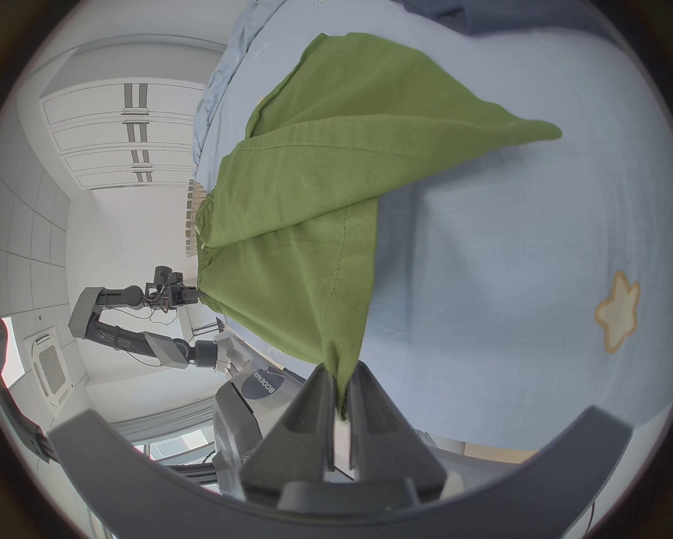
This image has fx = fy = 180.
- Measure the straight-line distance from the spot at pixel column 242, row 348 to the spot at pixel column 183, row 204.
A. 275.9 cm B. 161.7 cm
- A. 275.9 cm
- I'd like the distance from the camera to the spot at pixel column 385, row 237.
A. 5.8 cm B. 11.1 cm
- B. 11.1 cm
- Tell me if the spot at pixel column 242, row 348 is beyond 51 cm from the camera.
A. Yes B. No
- B. No
